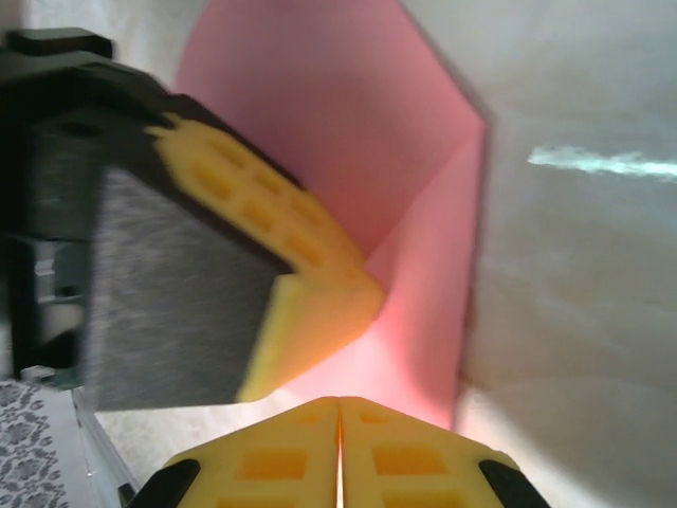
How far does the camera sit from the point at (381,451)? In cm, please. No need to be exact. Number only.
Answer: 7
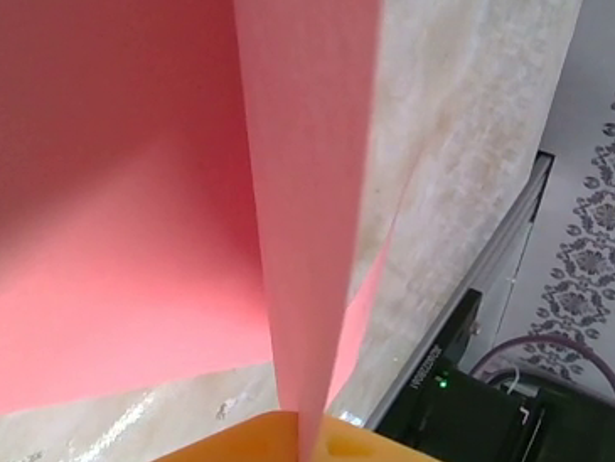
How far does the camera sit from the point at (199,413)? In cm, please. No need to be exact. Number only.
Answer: 19
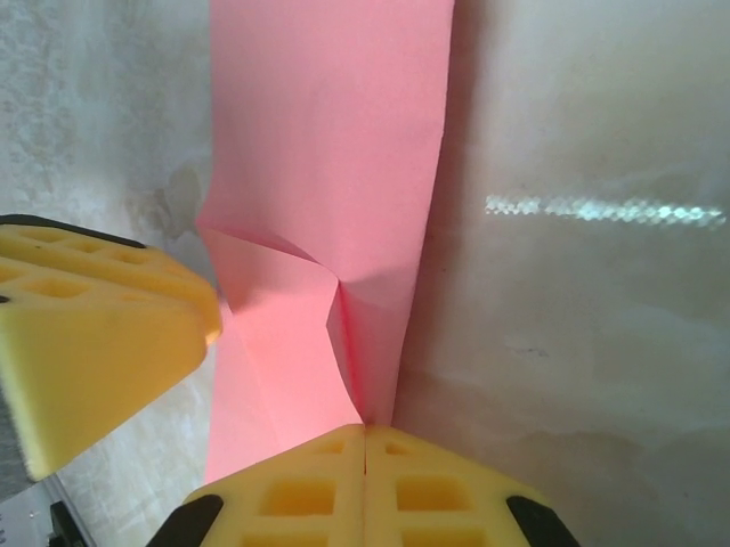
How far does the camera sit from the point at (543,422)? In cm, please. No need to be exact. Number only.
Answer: 8
